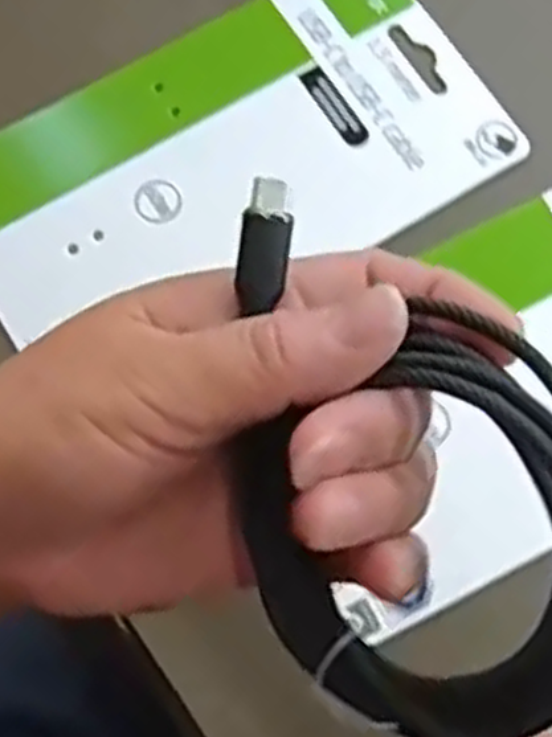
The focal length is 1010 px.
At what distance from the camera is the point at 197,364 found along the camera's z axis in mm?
200

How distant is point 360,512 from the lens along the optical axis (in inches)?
7.66

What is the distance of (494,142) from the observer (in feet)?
1.116

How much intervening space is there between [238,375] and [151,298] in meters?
0.035

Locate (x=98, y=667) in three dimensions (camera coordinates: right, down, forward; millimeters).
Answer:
(-81, 136, 470)

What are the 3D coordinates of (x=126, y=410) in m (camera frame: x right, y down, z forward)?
(-0.029, 0.008, 0.198)

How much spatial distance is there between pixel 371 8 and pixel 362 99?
0.036 metres

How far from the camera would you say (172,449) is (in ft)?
0.672

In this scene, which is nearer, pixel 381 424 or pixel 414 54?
pixel 381 424

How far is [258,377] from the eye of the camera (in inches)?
7.75

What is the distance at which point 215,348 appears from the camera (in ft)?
0.660

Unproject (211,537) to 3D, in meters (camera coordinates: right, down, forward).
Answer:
(-0.015, 0.039, 0.235)

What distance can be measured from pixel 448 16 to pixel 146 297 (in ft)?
0.699

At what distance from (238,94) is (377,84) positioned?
0.157 feet

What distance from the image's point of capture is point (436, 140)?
340 millimetres

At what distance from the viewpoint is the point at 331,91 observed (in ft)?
1.131

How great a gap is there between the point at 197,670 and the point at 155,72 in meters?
0.197

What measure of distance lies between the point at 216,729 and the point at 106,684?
0.662ft

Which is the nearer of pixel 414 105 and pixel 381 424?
pixel 381 424

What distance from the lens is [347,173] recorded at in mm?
337
